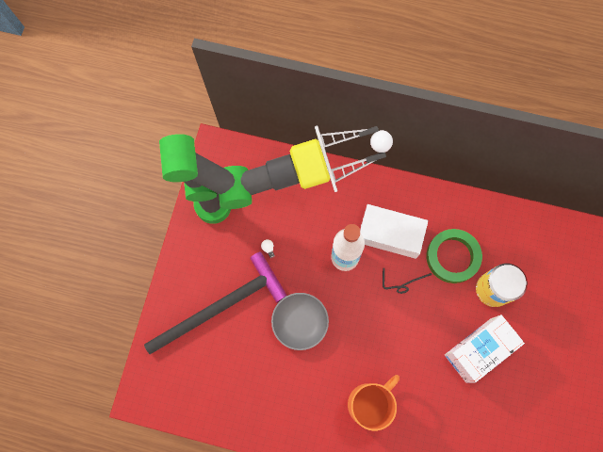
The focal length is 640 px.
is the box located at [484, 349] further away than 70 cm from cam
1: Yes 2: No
1
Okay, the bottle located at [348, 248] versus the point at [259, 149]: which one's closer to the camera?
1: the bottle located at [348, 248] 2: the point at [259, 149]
1
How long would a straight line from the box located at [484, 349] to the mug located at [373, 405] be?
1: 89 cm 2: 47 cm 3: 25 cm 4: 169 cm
3
